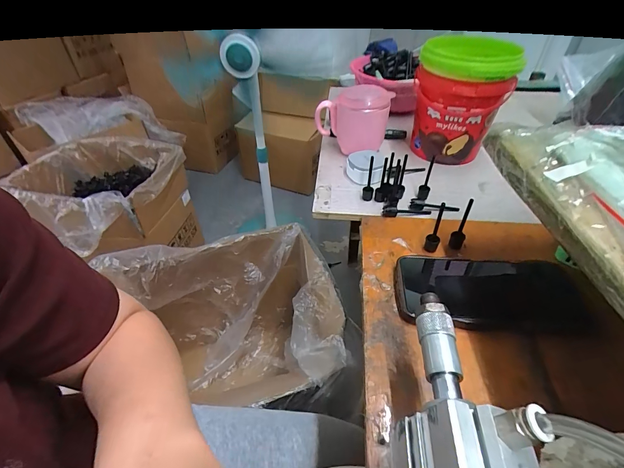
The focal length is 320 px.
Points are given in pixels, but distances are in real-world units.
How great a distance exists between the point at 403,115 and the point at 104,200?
2.689ft

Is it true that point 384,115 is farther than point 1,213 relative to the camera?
Yes

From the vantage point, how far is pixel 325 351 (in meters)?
0.588

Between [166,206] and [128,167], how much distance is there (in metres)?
0.260

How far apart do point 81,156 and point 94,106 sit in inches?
18.25

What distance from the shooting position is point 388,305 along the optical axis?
31.2 cm

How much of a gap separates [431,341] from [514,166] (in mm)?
157

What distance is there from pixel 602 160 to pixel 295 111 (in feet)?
4.701

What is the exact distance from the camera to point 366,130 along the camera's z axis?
0.505 m

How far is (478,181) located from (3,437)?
53.0 centimetres

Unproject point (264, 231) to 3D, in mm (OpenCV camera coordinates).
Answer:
(-115, -6, 783)

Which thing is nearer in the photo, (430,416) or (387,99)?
(430,416)

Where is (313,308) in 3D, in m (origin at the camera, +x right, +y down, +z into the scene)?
(0.003, 0.156, 0.674)

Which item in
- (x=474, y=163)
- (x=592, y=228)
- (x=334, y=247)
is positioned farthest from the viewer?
(x=334, y=247)

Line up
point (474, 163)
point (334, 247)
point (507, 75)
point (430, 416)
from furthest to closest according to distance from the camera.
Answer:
1. point (334, 247)
2. point (474, 163)
3. point (507, 75)
4. point (430, 416)

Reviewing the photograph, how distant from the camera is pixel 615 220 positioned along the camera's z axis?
0.612ft

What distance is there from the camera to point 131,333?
0.257 metres

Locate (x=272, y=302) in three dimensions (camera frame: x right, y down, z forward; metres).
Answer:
(-0.115, 0.199, 0.948)

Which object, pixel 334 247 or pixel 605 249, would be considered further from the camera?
pixel 334 247

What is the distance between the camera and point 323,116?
520 mm

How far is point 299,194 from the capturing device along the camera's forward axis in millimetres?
1599

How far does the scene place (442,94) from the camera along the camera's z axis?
43.6 cm

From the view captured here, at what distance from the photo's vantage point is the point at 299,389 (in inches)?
21.12
